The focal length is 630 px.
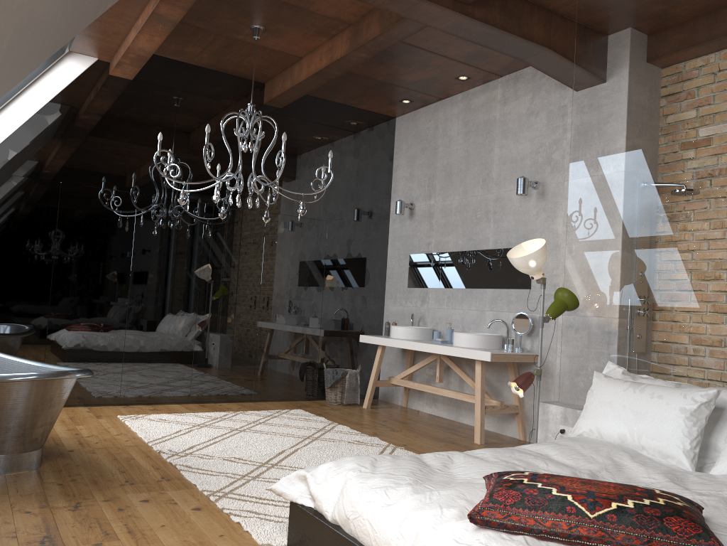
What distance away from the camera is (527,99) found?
578 centimetres

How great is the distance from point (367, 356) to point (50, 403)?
13.8ft

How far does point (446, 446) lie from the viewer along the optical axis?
5026mm

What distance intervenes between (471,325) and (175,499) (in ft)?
11.8

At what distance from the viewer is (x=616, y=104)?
420 cm

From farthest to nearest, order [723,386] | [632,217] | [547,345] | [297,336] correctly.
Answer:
[297,336], [547,345], [632,217], [723,386]

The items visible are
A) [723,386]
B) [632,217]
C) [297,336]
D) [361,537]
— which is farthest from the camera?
[297,336]

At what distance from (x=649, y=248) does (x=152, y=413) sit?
14.0 feet

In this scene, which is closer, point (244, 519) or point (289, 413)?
point (244, 519)

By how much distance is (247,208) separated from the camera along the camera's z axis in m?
6.57

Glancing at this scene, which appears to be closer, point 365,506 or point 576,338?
point 365,506

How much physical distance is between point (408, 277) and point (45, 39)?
4.48 meters

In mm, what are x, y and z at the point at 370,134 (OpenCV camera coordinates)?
(79, -1630, 7392)

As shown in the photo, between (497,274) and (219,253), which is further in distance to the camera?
(219,253)

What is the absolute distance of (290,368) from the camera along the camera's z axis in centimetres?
680

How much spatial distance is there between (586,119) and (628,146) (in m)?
0.42

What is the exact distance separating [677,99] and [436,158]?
321cm

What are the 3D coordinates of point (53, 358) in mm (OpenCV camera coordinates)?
(-2747, 758, 5581)

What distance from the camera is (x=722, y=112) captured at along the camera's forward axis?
3599mm

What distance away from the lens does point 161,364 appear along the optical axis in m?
6.08

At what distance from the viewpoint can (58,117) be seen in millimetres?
5629

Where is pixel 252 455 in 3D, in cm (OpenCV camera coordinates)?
(-75, 122, 423)

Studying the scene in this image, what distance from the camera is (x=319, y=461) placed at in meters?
4.24
